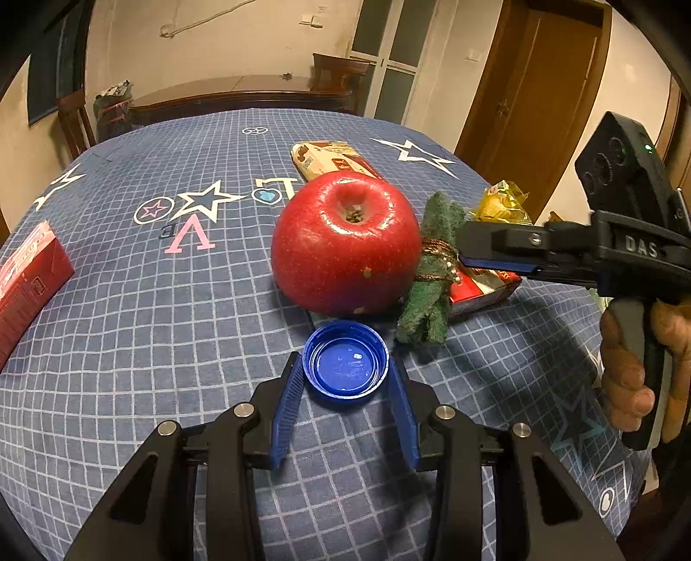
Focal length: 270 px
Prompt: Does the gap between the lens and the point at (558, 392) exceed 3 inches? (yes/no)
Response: yes

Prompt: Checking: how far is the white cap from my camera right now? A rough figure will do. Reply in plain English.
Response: This image doesn't seem to have a white cap in it.

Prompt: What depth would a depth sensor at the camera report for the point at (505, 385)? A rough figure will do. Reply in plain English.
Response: Approximately 6 inches.

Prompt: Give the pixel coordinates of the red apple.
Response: (346, 244)

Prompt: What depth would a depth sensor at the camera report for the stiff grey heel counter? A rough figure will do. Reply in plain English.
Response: No stiff grey heel counter in view, so I can't say.

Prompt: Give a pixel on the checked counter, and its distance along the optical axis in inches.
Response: (130, 324), 5 inches

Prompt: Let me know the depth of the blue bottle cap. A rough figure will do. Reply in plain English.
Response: Roughly 5 inches from the viewpoint.

